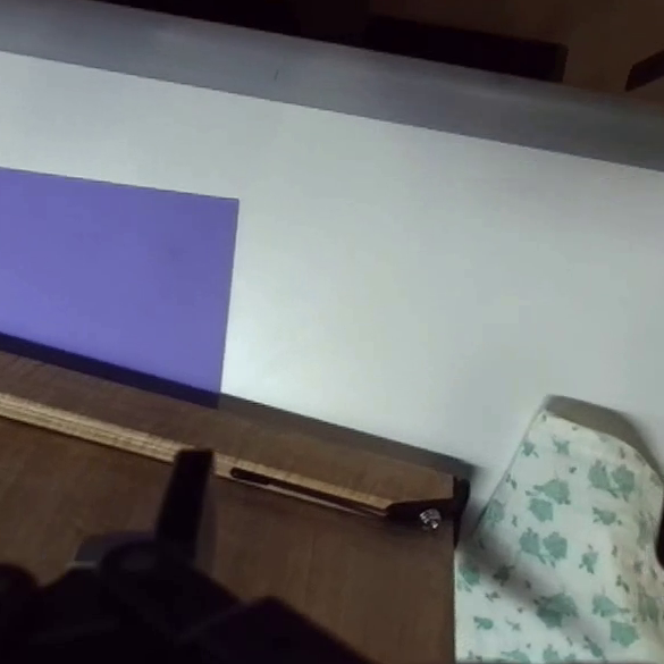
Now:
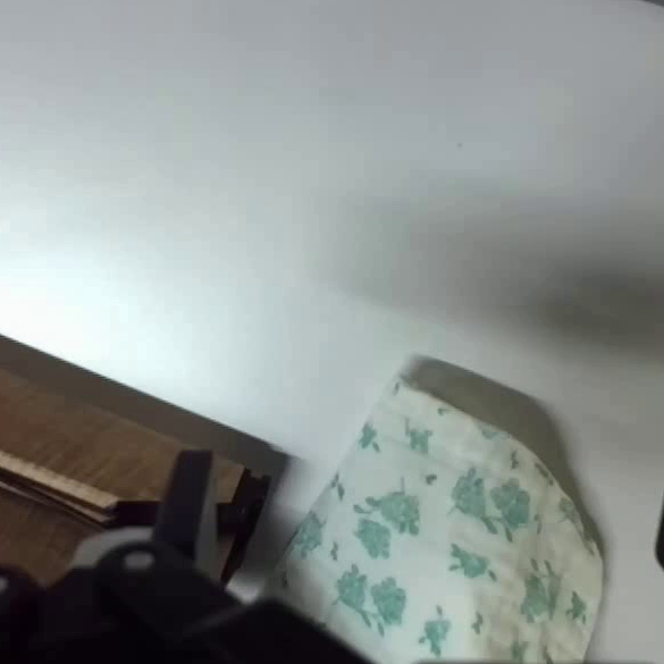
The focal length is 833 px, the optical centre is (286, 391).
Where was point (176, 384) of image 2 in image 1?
[399, 429]
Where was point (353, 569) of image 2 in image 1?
[529, 530]
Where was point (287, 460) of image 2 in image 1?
[473, 468]
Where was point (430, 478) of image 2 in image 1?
[572, 469]
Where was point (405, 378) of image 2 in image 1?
[546, 410]
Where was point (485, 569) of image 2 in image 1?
[614, 519]
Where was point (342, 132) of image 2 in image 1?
[491, 266]
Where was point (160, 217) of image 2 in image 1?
[382, 328]
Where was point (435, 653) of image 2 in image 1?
[590, 572]
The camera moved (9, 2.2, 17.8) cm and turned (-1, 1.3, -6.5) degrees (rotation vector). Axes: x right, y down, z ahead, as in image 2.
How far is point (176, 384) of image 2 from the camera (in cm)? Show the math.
Same point in image 1: (399, 429)
Lens distortion: small
Without the rotation = (399, 429) rotated by (1, -1.3, 6.5) degrees = (376, 426)
Shift in x = 376 - 176 = 200 px
Pixels from centre = 376 - 286 = 90 px
Depth = (focal length * move right - pixels from centre * move ahead) / shift = (833 * 9 - 90 * 17.8) / 200 = (7497 - 1602) / 200 = 5895 / 200 = 29.5 cm
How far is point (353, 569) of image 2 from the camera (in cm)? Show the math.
Same point in image 1: (529, 530)
Lens distortion: small
Without the rotation = (529, 530) rotated by (1, -1.3, 6.5) degrees = (492, 540)
Shift in x = 492 - 353 = 139 px
Pixels from centre = 492 - 286 = 206 px
Depth = (focal length * move right - pixels from centre * move ahead) / shift = (833 * 9 - 206 * 17.8) / 139 = (7497 - 3666.8) / 139 = 3830.2 / 139 = 27.6 cm
